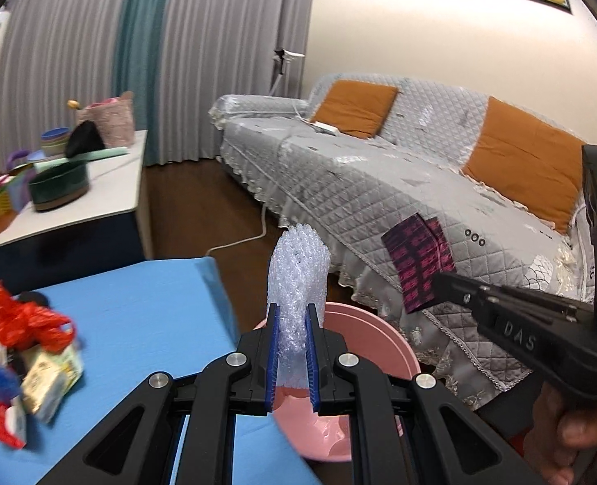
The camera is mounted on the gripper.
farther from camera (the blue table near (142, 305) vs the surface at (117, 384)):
The blue table near (142, 305).
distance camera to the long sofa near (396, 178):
59.2 cm.
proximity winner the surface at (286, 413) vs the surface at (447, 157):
The surface at (286, 413).
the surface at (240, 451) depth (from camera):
16.4 cm.
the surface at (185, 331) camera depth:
27.0 cm.
